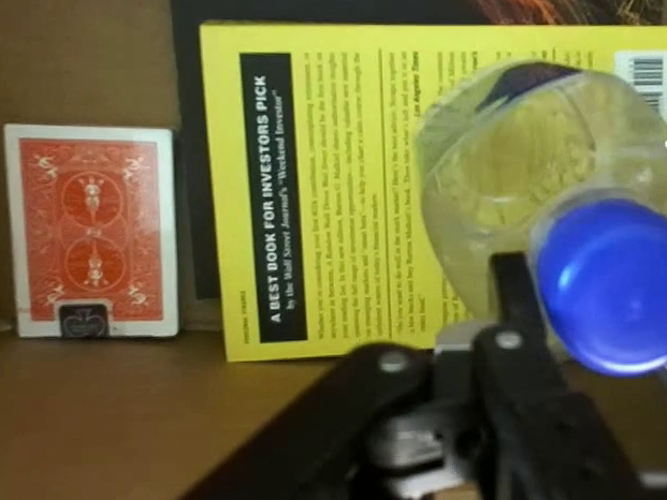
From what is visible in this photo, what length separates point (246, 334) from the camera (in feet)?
1.118

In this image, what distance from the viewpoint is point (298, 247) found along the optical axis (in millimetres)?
333

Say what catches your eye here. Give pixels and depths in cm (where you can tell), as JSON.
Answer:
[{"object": "red card deck", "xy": [91, 231], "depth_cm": 35.5}, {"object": "clear bottle", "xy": [513, 152]}, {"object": "yellow book", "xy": [342, 277], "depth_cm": 33.7}]

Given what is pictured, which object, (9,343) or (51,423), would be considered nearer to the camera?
(51,423)

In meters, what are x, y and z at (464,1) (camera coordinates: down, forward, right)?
(-0.110, 0.342, 0.058)

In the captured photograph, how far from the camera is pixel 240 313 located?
1.111ft

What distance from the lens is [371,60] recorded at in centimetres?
31.8

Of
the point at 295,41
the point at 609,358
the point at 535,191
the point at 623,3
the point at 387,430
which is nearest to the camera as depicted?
the point at 387,430

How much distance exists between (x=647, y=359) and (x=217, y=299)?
25.6 centimetres

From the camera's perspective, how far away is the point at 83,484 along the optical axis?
24.4cm

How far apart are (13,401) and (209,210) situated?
0.107 m

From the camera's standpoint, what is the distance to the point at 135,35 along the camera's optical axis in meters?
0.352

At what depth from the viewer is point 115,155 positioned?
0.349 m

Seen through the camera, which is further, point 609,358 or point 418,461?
point 609,358

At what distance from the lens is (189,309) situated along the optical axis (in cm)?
37.6

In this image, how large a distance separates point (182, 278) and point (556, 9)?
8.18 inches

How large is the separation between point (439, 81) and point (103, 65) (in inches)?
5.68

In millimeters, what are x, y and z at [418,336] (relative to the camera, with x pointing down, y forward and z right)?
(38, 344, 37)
